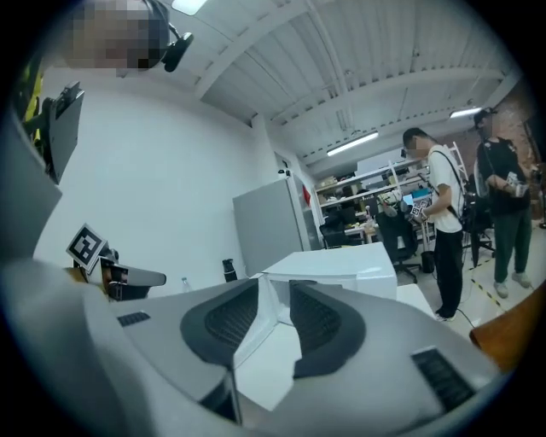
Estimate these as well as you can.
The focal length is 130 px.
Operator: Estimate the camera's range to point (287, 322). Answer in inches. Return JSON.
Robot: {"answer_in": 17.3}
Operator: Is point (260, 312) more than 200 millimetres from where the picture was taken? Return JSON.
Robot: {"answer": true}
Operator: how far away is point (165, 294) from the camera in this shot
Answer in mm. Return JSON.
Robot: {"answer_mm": 587}
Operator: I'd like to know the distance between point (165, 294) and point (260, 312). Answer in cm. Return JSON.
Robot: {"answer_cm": 64.6}
